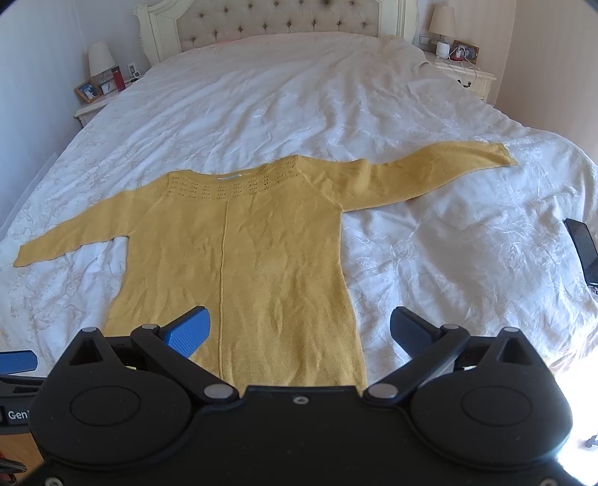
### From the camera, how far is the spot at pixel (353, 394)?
About 5.6 cm.

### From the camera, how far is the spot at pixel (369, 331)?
About 34.4 cm.

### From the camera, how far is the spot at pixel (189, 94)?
About 85.3 cm.

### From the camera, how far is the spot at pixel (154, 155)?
About 62.3 cm.

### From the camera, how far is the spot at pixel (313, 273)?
About 39.8 cm.

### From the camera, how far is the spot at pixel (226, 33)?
About 131.1 cm.

